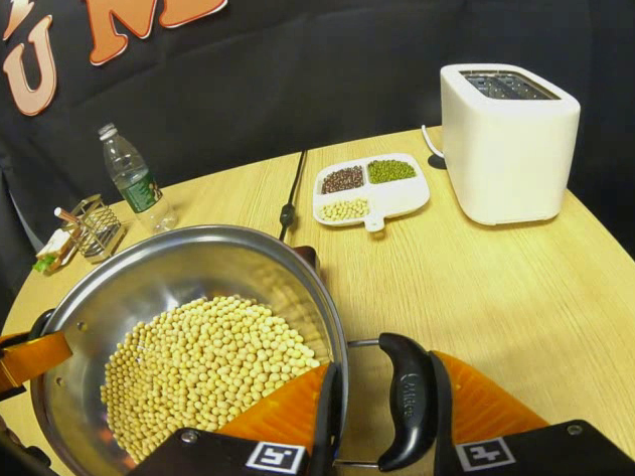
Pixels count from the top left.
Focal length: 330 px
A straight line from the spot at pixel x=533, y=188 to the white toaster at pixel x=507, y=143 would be 66mm long.
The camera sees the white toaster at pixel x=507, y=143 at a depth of 229mm.
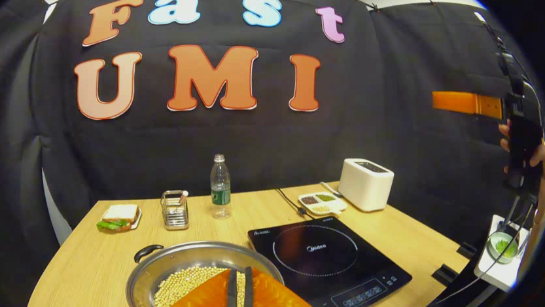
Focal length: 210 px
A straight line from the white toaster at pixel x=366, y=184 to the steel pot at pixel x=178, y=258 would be 612mm long.
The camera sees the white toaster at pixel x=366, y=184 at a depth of 660mm.
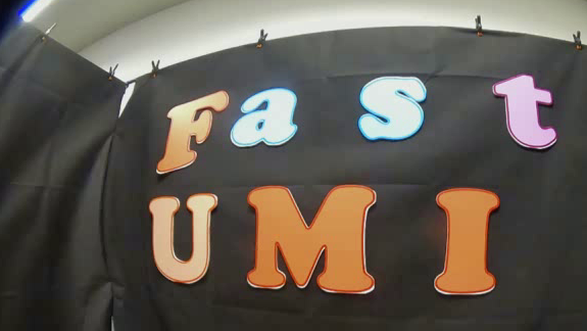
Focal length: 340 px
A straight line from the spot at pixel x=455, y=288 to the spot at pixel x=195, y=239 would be 745mm long.
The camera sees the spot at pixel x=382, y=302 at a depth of 705mm.
